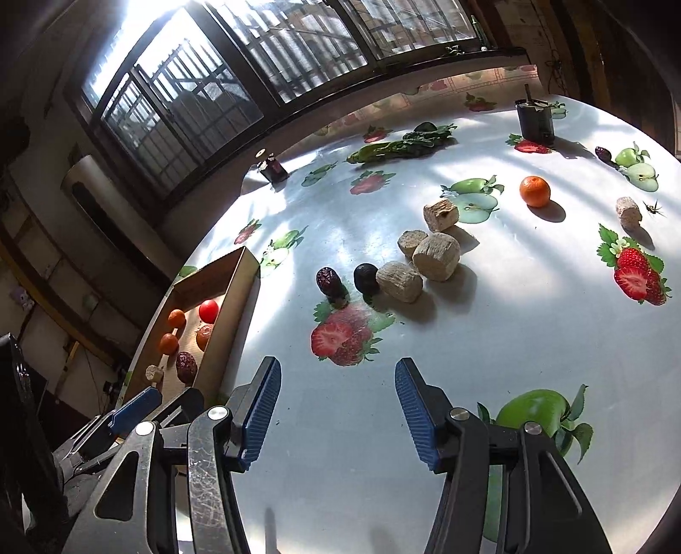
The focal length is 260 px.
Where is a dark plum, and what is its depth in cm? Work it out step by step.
Location: (367, 278)
Opposite edges: (364, 263), (367, 294)
Apparent size = sqrt((367 - 364)^2 + (294 - 263)^2) = 31 px
Real size: about 2.7 cm
Depth = focal length * real size / apparent size = 260 * 2.7 / 31 = 22.6 cm
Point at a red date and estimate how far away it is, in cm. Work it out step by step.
Location: (330, 281)
Opposite edges: (322, 268), (336, 297)
Apparent size = sqrt((336 - 322)^2 + (297 - 268)^2) = 32 px
Real size: about 3.1 cm
Depth = focal length * real size / apparent size = 260 * 3.1 / 32 = 25.2 cm
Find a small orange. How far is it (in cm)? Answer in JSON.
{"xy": [534, 191], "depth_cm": 17.8}
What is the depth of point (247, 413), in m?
0.075
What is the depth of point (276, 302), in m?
0.289
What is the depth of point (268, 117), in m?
1.214
